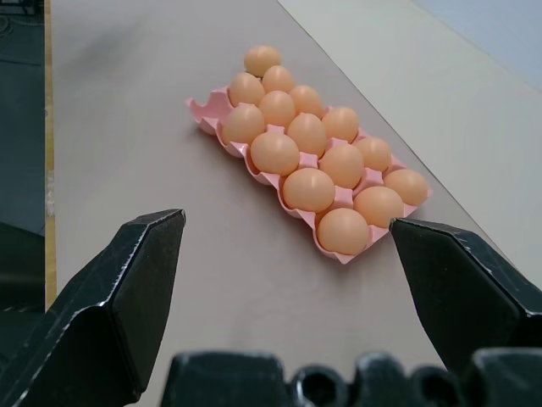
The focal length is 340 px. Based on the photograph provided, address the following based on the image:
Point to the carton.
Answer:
(207,115)

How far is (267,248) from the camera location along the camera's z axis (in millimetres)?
273

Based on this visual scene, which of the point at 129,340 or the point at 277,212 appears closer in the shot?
the point at 129,340

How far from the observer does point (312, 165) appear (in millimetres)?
302

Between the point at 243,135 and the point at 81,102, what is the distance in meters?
0.193

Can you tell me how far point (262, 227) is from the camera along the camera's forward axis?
28.8 cm

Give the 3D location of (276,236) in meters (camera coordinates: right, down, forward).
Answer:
(0.009, 0.029, 0.284)

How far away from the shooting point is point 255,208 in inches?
11.86

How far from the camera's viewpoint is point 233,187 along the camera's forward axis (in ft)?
1.029

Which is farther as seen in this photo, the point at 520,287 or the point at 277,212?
the point at 277,212

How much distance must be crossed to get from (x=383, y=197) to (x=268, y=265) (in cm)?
11.2

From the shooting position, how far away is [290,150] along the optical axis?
11.55 inches

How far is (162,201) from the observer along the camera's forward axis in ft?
0.941

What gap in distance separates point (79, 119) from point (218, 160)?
154 millimetres

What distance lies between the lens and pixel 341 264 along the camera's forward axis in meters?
0.275

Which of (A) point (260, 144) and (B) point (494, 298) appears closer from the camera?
(B) point (494, 298)

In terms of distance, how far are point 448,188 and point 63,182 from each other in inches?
15.01

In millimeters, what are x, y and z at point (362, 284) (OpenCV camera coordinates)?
(77, 66, 264)
